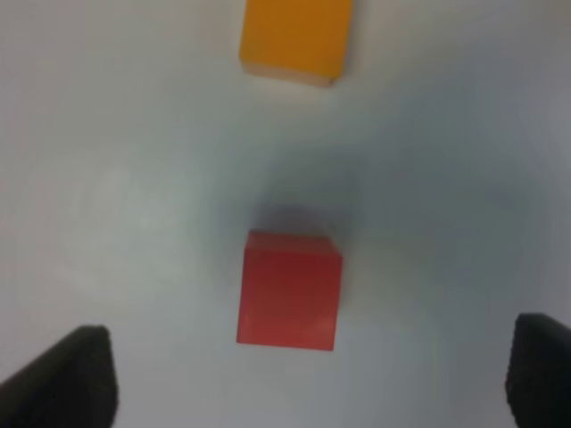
The spot at <436, 126> — depth in inches? Round it.
Answer:
10 inches
How far apart, point to point, are the spot at <139, 141> and the spot at <541, 92> in inches? Round it.
Answer:
7 inches
In the actual world, the spot at <529, 41> is how far from the spot at <436, 126> in inches? Round it.
Answer:
2 inches
Can you estimate how far the spot at <244, 415> is from the spot at <219, 189> in inches? Round it.
Answer:
4 inches
How far into the scene is the spot at <529, 41>, counting from the camera in inches? Round it.
Answer:
10 inches
Give the depth of the spot at <244, 415> relative to the camera. Report lengths in inches. Round it.
Answer:
10 inches
